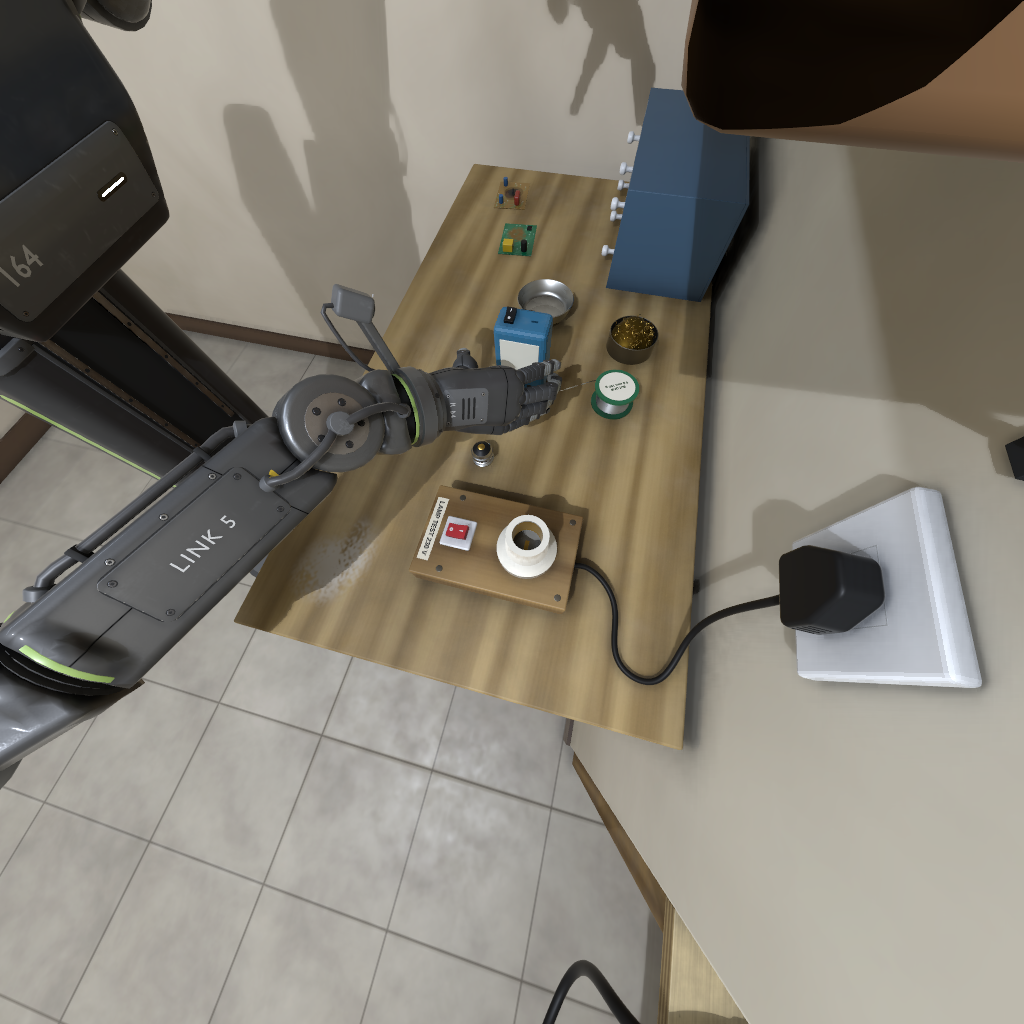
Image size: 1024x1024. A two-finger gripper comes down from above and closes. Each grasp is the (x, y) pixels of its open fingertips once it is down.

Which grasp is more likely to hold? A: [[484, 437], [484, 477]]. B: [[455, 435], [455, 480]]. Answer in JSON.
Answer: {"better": "A", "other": "misses"}

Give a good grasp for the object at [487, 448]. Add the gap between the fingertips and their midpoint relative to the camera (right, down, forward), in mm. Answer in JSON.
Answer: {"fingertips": [[464, 459], [501, 455]], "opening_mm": 45, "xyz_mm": [-35, -66, 442]}

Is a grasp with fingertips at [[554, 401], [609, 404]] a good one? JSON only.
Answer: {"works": false, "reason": "finger_hits_object"}

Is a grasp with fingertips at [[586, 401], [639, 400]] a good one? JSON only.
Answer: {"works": true}

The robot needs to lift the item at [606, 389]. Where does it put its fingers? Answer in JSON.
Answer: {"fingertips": [[584, 391], [640, 407]]}

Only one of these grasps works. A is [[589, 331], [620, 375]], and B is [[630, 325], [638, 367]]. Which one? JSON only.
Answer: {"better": "B", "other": "slips"}

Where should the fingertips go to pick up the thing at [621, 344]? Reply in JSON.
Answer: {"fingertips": [[600, 336], [660, 351]]}

